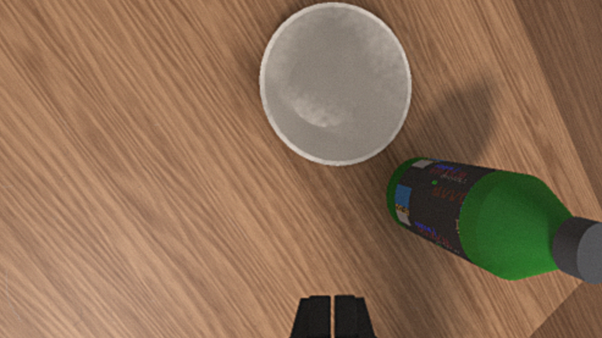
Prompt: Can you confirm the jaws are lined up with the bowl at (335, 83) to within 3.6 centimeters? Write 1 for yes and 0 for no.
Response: 1

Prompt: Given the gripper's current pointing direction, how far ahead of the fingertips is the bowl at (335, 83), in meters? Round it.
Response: Roughly 0.20 meters ahead of the tips.

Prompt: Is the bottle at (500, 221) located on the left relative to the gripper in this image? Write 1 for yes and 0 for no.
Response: 0

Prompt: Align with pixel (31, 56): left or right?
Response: It's left for pixel (31, 56).

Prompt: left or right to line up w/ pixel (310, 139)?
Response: Easy: left.

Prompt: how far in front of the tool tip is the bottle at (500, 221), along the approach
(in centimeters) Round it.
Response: 8 centimeters ahead.

